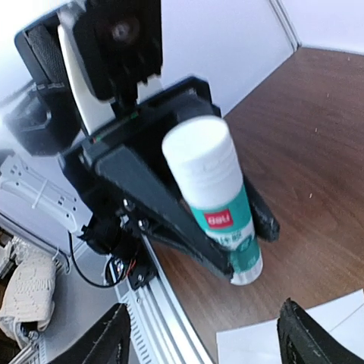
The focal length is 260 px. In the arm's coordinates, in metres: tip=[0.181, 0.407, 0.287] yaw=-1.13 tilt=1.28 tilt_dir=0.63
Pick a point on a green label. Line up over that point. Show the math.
Green label: at (226, 224)
Going straight down, the gripper lands at: (320, 353)
Offset right in the image ≈ 0.019 m (measured in the arm's xy plane; from this camera angle, the point appears left of the landing spot)
Offset up in the image ≈ 0.031 m
Image right, in the arm's axes = (cos(yaw), sin(yaw)) = (cos(-1.13), sin(-1.13)) = (0.427, -0.904)
Image up, in the arm's axes = (-sin(yaw), cos(yaw)) = (0.904, 0.427)
Move = offset right × image right + offset up × image up = 0.019 × (0.427, -0.904) + 0.031 × (0.904, 0.427) = (0.036, -0.004) m
Goal = tip + move = (0.181, 0.407) + (0.036, -0.004) = (0.217, 0.403) m
Distance to move = √(0.036² + (-0.004)²) = 0.036 m
Lined up already (within 0.02 m)? 0.036 ≥ 0.02, so no
